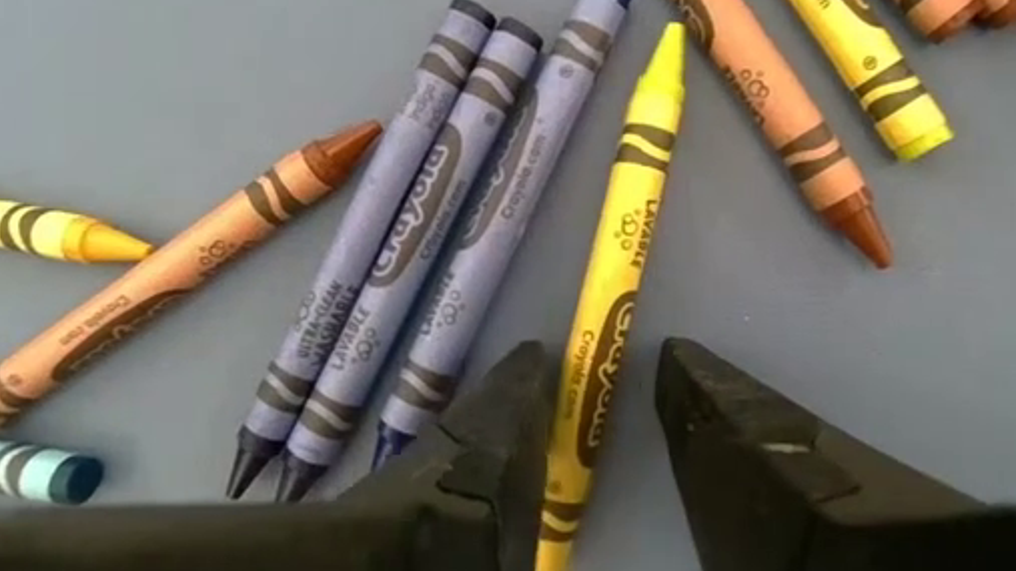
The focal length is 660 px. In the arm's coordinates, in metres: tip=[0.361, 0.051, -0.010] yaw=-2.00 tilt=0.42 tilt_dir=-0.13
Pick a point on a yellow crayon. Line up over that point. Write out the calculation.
Yellow crayon: pixel (610, 291)
Spot straight below the gripper: (606, 384)
Gap right in the image ≈ 0.001 m
Gap up in the image ≈ 0.015 m
Image right, in the arm's axes = (cos(yaw), sin(yaw)) = (cos(-2.00), sin(-2.00)) = (-0.416, -0.909)
Image up, in the arm's axes = (-sin(yaw), cos(yaw)) = (0.909, -0.416)
Move = gap right × image right + gap up × image up = 0.001 × (-0.416, -0.909) + 0.015 × (0.909, -0.416) = (0.013, -0.007) m
New position = tip + move = (0.361, 0.051) + (0.013, -0.007) = (0.374, 0.044) m
Distance to move = √(0.013² + (-0.007)²) = 0.015 m
Lined up already (within 0.02 m)? 0.015 < 0.02, so yes
